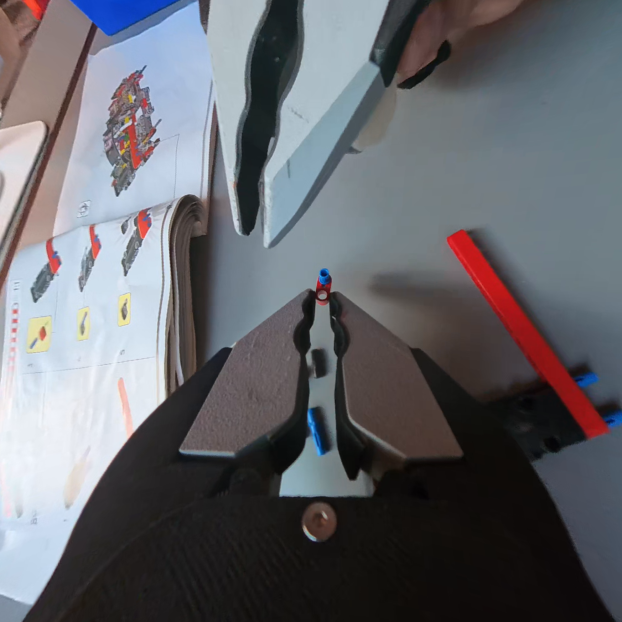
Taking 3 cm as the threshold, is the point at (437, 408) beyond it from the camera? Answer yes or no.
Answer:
yes
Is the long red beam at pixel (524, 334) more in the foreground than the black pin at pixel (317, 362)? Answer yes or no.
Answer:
yes
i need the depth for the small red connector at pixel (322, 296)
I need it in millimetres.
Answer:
141
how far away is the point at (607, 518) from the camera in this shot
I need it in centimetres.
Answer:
10.0
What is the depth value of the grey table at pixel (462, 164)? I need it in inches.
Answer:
6.2
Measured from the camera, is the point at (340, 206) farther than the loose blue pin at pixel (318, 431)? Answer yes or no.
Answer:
yes
